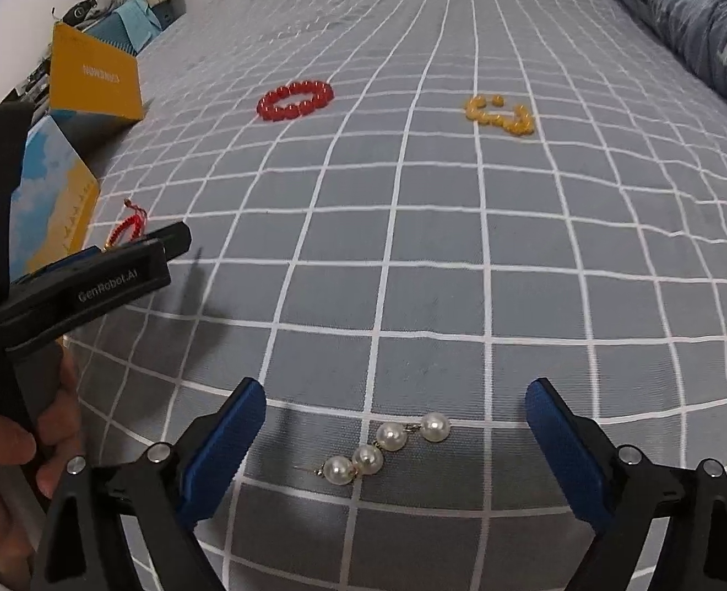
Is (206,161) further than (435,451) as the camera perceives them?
Yes

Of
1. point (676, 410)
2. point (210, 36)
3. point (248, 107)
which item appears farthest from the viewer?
point (210, 36)

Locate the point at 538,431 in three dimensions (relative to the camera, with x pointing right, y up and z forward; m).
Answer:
(0.059, -0.047, 0.098)

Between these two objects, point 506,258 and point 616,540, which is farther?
point 506,258

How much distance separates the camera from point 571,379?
122 mm

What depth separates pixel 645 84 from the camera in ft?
0.79

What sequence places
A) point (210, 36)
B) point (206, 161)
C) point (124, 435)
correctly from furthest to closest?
1. point (210, 36)
2. point (206, 161)
3. point (124, 435)

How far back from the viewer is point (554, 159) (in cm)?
18.6

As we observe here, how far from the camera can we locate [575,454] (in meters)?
0.07

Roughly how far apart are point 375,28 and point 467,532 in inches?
23.10

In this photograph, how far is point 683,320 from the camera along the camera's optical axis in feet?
0.39

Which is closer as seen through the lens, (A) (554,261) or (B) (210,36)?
(A) (554,261)

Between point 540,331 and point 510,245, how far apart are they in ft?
0.16

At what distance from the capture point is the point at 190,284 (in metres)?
0.19

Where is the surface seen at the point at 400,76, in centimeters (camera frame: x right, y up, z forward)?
(3.1, 21.2, 27.9)

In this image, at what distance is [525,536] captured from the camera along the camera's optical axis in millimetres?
93

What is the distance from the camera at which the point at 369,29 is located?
1.332 feet

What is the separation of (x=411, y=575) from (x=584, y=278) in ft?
0.51

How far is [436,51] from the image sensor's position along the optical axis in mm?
315

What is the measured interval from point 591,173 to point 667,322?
110 millimetres

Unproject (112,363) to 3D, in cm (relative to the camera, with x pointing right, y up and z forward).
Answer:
(-16.3, -4.3, 17.2)

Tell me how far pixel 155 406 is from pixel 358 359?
11.4 centimetres

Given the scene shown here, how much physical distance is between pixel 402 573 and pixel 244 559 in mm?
65
